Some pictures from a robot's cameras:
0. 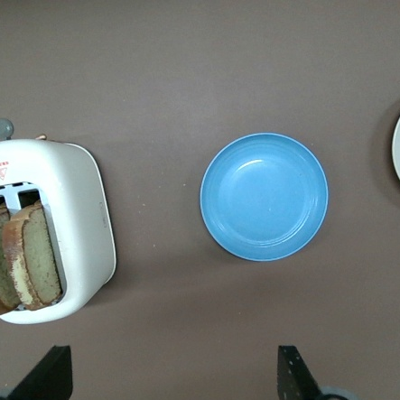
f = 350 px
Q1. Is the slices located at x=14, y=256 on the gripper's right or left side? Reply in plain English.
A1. The answer is left.

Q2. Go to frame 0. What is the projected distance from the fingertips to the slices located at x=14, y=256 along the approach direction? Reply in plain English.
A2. It's 0.176 m.

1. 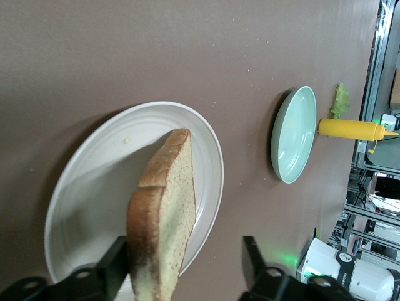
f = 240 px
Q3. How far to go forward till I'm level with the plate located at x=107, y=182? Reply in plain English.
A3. 0.049 m.

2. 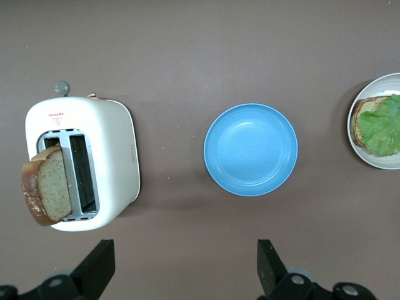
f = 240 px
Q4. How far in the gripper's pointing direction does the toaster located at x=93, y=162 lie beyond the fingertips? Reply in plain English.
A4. Close to 0.220 m.

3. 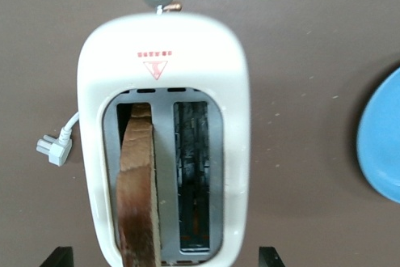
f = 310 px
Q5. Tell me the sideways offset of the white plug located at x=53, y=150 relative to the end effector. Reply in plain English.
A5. About 0.153 m left, I think.

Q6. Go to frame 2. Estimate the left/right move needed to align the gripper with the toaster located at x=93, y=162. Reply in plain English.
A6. That's 0.161 m left.

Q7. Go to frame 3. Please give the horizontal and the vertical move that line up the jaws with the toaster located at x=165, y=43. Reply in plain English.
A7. 0.004 m left and 0.119 m up, roughly.

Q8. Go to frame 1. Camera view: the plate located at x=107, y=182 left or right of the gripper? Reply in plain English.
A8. I'm going with left.

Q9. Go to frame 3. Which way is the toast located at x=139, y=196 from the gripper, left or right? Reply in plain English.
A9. I'm going with left.

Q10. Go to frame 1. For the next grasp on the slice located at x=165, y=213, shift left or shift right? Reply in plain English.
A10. Left, judging by the image.

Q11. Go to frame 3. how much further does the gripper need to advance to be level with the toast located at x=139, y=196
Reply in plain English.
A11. Estimated 0.013 m.

